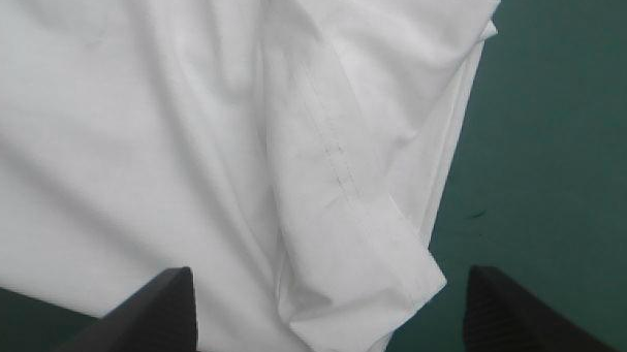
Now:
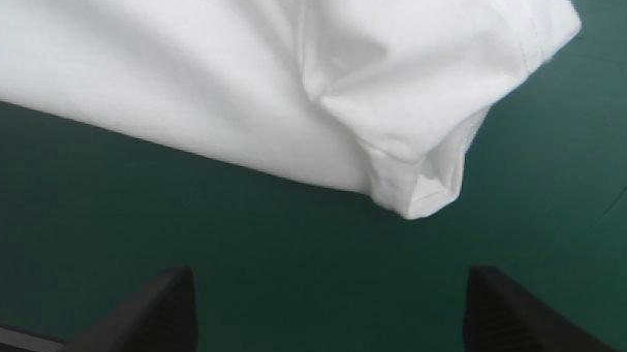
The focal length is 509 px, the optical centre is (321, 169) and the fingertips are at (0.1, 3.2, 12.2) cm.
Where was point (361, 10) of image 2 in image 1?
[317, 277]
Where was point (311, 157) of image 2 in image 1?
out of view
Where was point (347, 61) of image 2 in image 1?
[307, 301]
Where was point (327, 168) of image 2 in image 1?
out of view
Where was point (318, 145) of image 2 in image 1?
[285, 350]
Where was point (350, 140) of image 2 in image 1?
[306, 350]
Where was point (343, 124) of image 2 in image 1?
[302, 340]
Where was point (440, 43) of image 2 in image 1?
[363, 295]
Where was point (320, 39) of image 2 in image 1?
[291, 285]
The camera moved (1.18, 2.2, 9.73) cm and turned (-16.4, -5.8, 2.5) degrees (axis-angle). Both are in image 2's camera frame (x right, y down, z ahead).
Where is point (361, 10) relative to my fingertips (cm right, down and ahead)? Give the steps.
Match in image 1: (317, 277)
Lens distortion: small
Without the rotation = (317, 277) rotated by (16.4, 5.8, -2.5) degrees = (370, 129)
Disparity in y = 129 - 10 = 119 px
Pixels from centre = 129 - 169 = -40 px
Depth = (focal length * move down - pixels from centre * move ahead) / disparity = (509 * 2.2 - (-40) * 9.73) / 119 = (1119.8 - (-389.2)) / 119 = 1509 / 119 = 12.7 cm
Right of the camera = (x - centre x) * depth / focal length = (361 - 321) * 12.7 / 509 = 1.0 cm
Down from the camera = (y - centre y) * depth / focal length = (10 - 169) * 12.7 / 509 = -4.0 cm
Offset = (right, down, depth) - fingertips = (1.0, -4.0, 12.7) - (0.1, 3.2, 12.2) = (0.9, -7.2, 0.5) cm
Between the fingers? no
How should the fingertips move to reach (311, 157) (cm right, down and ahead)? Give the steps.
Match in image 1: out of view, so can't triangulate
Depth: about 17.1 cm
Right of the camera = (x - centre x) * depth / focal length = (311 - 321) * 17.1 / 509 = -0.3 cm
Down from the camera = (y - centre y) * depth / focal length = (157 - 169) * 17.1 / 509 = -0.4 cm
Offset = (right, down, depth) - fingertips = (-0.3, -0.4, 17.1) - (0.1, 3.2, 12.2) = (-0.4, -3.6, 4.9) cm
Between the fingers? no
